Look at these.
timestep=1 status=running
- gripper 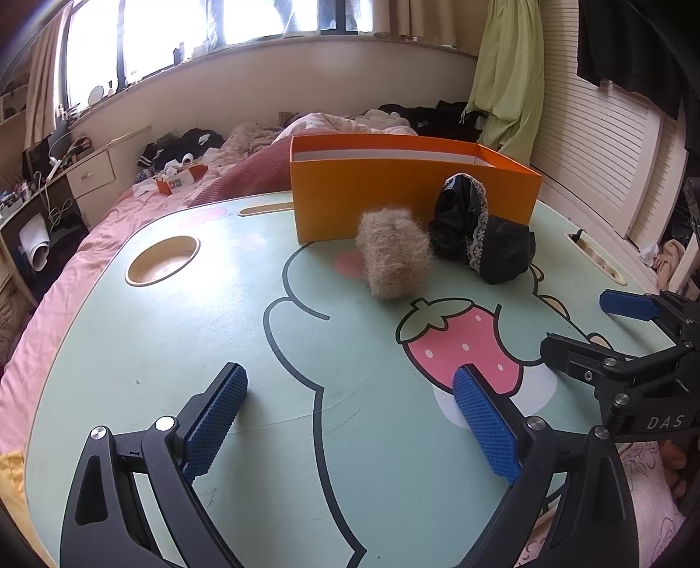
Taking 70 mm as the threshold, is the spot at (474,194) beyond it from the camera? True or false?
True
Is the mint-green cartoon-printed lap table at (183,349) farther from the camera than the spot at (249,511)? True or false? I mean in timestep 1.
True
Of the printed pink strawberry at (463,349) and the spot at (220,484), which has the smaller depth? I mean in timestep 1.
spot at (220,484)
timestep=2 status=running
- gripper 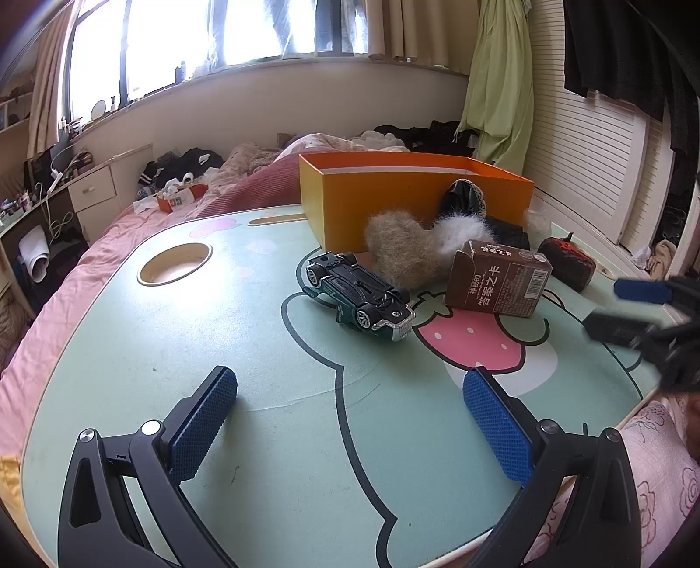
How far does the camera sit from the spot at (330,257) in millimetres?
160
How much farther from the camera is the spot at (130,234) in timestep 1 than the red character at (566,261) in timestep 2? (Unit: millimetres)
452
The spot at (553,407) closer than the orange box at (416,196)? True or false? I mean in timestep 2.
True
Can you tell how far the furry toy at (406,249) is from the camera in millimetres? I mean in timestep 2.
158
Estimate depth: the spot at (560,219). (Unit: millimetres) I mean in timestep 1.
291
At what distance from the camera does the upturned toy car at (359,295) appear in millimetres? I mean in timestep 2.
136
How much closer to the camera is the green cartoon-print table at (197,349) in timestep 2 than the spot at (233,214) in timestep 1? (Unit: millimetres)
130
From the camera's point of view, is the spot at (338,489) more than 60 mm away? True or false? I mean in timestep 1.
True
